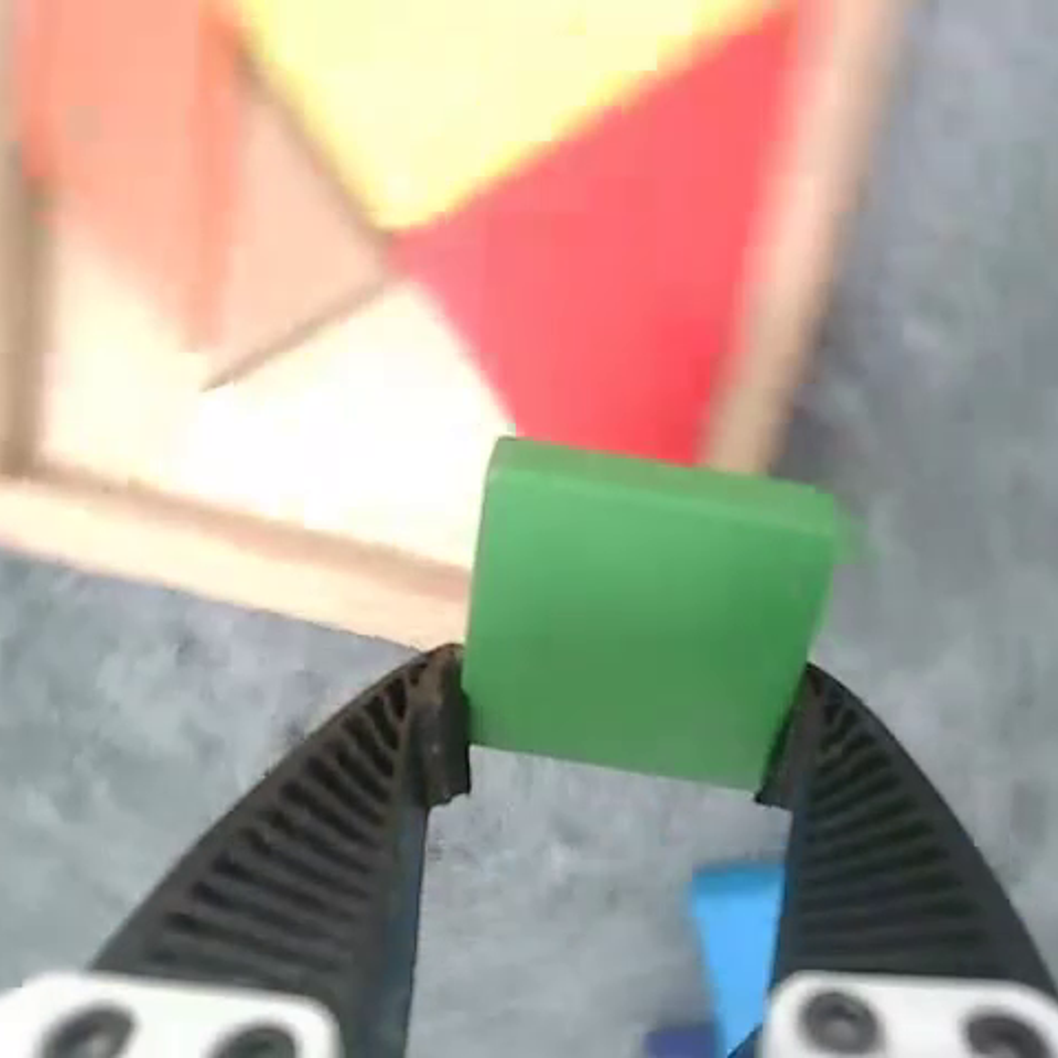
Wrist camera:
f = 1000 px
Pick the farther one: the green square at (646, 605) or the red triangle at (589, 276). The red triangle is the farther one.
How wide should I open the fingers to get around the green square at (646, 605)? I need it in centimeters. About 3.7 centimeters across.
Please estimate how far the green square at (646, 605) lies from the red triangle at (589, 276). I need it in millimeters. About 56 millimeters.
